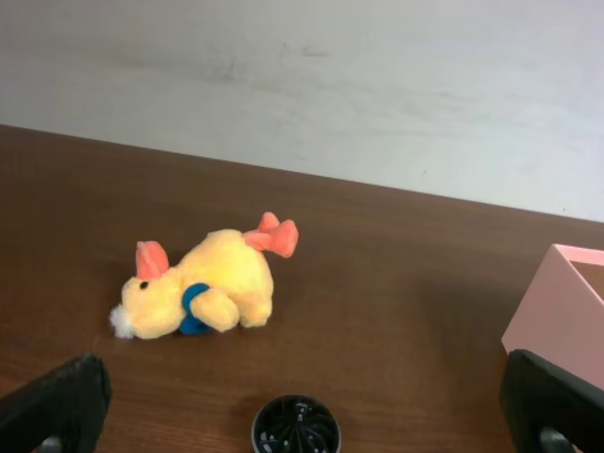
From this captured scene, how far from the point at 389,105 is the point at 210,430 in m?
0.453

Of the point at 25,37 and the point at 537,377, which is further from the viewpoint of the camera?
the point at 25,37

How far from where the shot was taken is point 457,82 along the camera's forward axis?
0.538 metres

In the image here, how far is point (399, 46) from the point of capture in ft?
1.717

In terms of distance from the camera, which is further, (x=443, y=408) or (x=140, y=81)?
(x=140, y=81)

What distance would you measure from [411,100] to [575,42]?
20.6cm

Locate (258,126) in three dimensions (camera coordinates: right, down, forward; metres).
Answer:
(-0.062, -0.141, 0.590)

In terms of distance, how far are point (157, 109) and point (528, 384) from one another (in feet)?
1.969

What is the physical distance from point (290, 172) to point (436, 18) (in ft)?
0.904

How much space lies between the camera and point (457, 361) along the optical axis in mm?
336

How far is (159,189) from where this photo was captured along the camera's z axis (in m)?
0.518

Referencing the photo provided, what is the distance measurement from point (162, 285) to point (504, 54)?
490mm

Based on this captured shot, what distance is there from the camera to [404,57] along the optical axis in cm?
52.9

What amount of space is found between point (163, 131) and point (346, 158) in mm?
269

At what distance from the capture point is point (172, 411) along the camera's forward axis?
26.5 cm

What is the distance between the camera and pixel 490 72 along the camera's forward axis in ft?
1.734

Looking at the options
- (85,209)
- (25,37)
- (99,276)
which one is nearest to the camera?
(99,276)

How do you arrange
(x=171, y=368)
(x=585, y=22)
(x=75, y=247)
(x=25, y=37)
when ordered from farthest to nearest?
(x=25, y=37), (x=585, y=22), (x=75, y=247), (x=171, y=368)

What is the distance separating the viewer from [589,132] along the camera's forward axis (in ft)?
1.818

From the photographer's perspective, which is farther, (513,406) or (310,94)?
(310,94)

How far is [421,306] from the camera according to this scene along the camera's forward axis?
0.389 meters

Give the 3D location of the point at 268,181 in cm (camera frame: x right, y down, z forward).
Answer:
(-4.6, -6.2, 57.8)

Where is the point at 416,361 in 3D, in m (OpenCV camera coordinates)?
(0.091, 0.107, 0.329)
